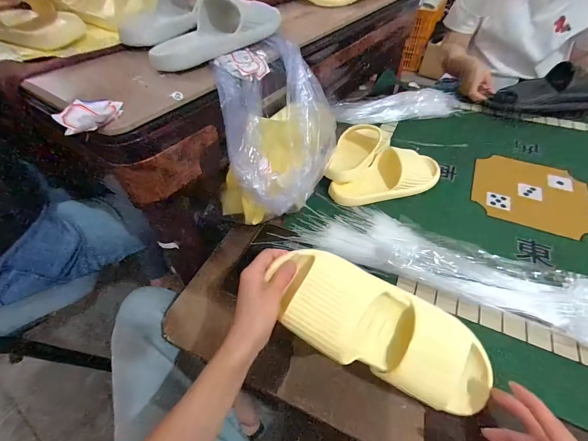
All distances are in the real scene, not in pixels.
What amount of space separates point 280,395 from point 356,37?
2.466 ft

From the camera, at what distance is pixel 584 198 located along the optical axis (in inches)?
24.49

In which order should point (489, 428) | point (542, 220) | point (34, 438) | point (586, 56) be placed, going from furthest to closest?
1. point (586, 56)
2. point (34, 438)
3. point (542, 220)
4. point (489, 428)

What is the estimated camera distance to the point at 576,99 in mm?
802

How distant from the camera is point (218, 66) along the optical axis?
426 millimetres

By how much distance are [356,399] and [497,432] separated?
15.9 cm

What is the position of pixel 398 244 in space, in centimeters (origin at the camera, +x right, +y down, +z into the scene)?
(18.1, 4.2, 50.9)

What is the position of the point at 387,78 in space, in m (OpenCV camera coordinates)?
(0.328, -0.495, 1.023)

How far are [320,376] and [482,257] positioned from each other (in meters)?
0.332

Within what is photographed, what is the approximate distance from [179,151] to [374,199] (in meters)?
0.391

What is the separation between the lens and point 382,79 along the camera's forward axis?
1.012 meters

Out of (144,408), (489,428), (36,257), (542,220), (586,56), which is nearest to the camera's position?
(489,428)

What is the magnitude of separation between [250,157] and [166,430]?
348mm

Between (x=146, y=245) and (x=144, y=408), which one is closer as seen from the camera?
(x=144, y=408)

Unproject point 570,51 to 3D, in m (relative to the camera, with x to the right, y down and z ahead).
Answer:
(1.023, -0.623, 1.084)

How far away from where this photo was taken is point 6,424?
82.8 centimetres

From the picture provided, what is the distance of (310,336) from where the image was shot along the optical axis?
12.79 inches

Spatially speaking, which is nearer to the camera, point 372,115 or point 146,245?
point 146,245

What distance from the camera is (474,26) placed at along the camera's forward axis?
3.438ft

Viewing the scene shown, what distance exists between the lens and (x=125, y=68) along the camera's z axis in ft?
1.725

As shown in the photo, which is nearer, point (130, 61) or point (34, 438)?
point (130, 61)

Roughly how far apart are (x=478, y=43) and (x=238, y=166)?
1.138 meters

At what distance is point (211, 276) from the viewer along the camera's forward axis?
1.668 feet
